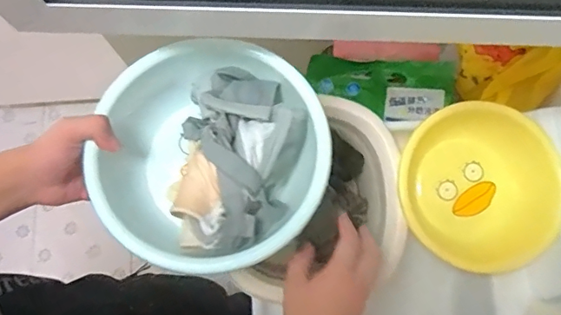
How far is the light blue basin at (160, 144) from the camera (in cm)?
49.7
